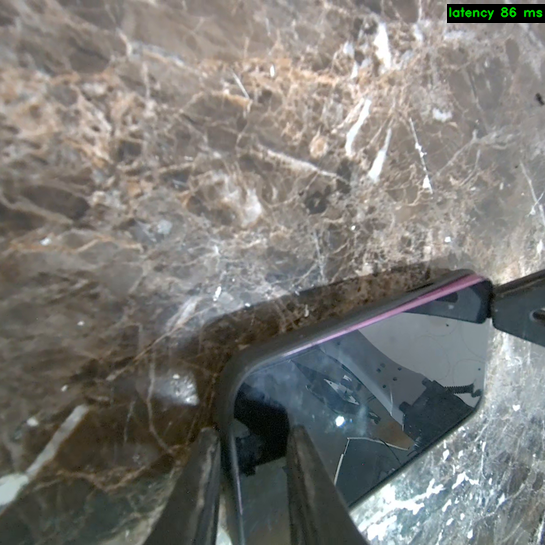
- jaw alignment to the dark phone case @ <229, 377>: 0.6 centimeters left, then 2.4 centimeters up
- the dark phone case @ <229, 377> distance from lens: 8.7 centimeters
